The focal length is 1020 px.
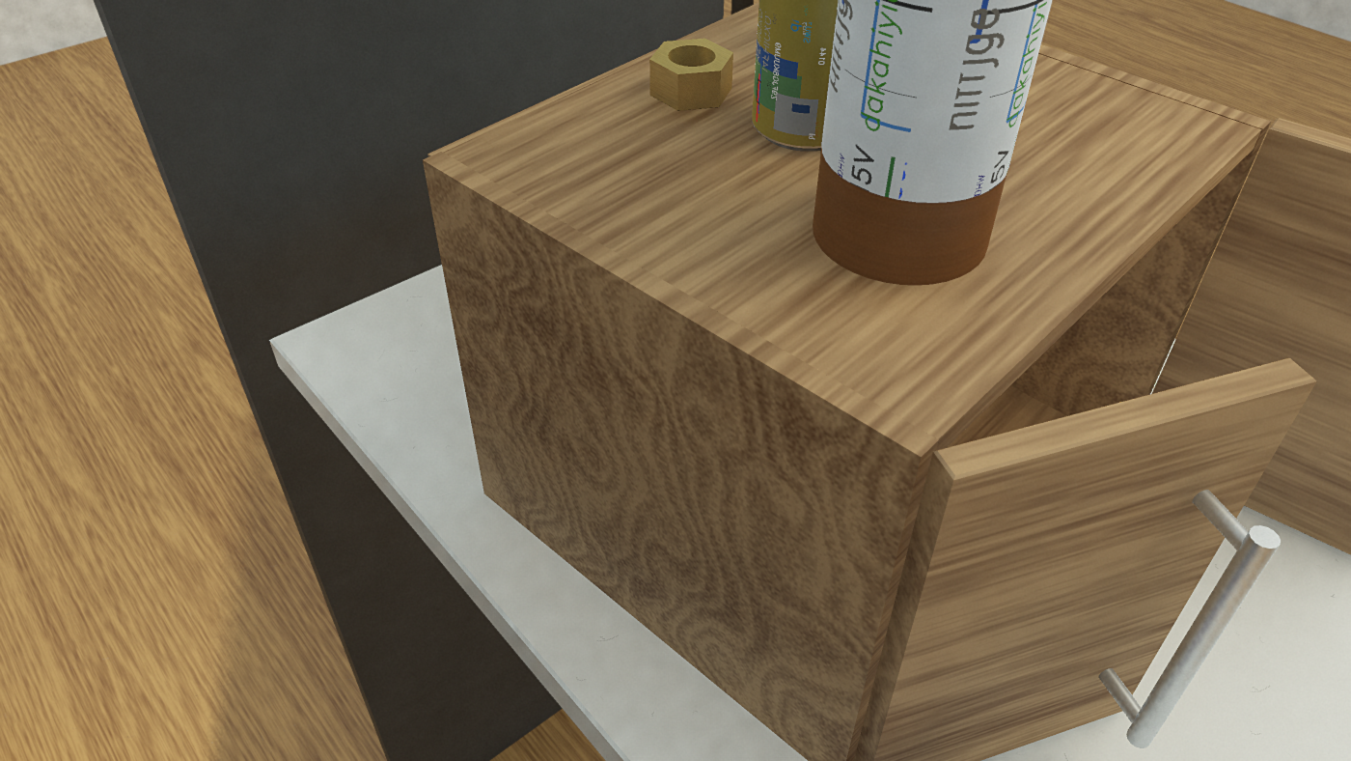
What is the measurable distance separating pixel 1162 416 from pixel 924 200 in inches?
4.60

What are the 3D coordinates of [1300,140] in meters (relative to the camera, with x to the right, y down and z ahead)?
(0.314, -0.121, 0.514)

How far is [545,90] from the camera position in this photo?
0.927m

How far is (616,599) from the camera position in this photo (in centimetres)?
59.3

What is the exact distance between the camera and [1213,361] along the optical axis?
1.995ft

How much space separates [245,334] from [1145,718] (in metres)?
0.721

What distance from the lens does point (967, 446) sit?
0.354 meters

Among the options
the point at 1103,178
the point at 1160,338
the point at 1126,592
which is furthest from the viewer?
the point at 1160,338

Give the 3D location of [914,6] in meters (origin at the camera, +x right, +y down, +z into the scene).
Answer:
(0.081, -0.127, 0.346)

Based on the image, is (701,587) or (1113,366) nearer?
(701,587)

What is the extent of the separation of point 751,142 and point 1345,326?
33.8 centimetres

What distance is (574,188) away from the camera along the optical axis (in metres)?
0.473

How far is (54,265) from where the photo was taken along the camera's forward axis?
7.912 ft

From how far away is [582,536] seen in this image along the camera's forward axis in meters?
0.581

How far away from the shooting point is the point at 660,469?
1.575 ft

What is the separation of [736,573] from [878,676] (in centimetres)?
7.8
